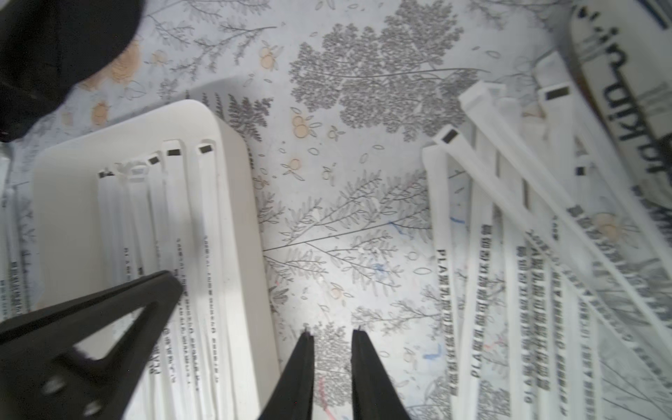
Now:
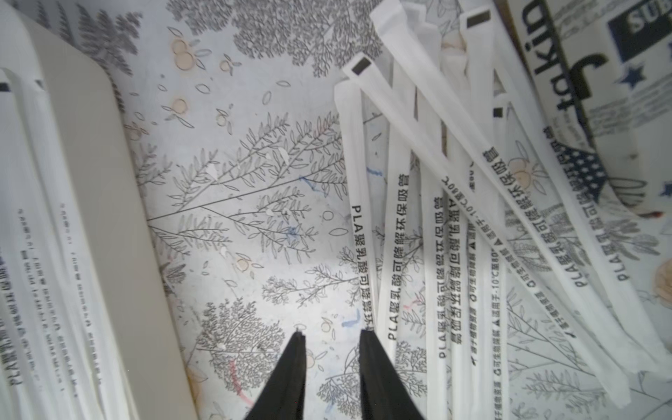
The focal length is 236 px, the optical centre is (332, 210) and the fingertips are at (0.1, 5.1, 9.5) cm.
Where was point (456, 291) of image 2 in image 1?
[542, 336]
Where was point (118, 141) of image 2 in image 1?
[249, 190]
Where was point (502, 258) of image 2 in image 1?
[591, 308]
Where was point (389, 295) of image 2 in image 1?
[472, 333]
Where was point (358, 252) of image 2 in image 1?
[442, 290]
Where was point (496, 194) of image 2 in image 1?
[581, 246]
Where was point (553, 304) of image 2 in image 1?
[654, 361]
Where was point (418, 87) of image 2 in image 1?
[501, 151]
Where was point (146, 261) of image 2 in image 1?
[259, 284]
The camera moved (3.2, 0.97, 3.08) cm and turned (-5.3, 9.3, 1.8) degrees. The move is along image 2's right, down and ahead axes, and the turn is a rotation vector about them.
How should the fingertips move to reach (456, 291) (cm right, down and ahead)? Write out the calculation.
In image 1: (542, 336)
Lens distortion: small
With the camera's turn undone = (542, 336) rotated by (5.3, -9.3, -1.8) degrees = (478, 292)
Disparity in x = 478 - 456 = 22 px
Pixels from centre = 478 - 332 = 146 px
Depth = (focal length * move right - pixels from centre * move ahead) / disparity = (236 * 3.2 - 146 * 3.08) / 22 = (755.2 - 449.68) / 22 = 305.52 / 22 = 13.9 cm
Right of the camera ≈ 7.3 cm
Down from the camera ≈ 4.5 cm
Offset = (right, down, depth) - fingertips = (7.3, 4.5, 13.9) - (0.1, 5.1, 9.5) = (7.2, -0.6, 4.4) cm
Between the fingers? no
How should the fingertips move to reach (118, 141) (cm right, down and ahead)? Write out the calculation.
In image 1: (249, 190)
Lens distortion: small
With the camera's turn undone = (249, 190) rotated by (5.3, -9.3, -1.8) degrees = (201, 169)
Disparity in x = 201 - 118 = 83 px
Pixels from centre = 201 - 332 = -131 px
Depth = (focal length * move right - pixels from centre * move ahead) / disparity = (236 * 3.2 - (-131) * 3.08) / 83 = (755.2 - (-403.48)) / 83 = 1158.68 / 83 = 14.0 cm
Right of the camera ≈ -12.7 cm
Down from the camera ≈ -3.8 cm
Offset = (right, down, depth) - fingertips = (-12.7, -3.8, 14.0) - (0.1, 5.1, 9.5) = (-12.8, -8.9, 4.5) cm
Between the fingers? no
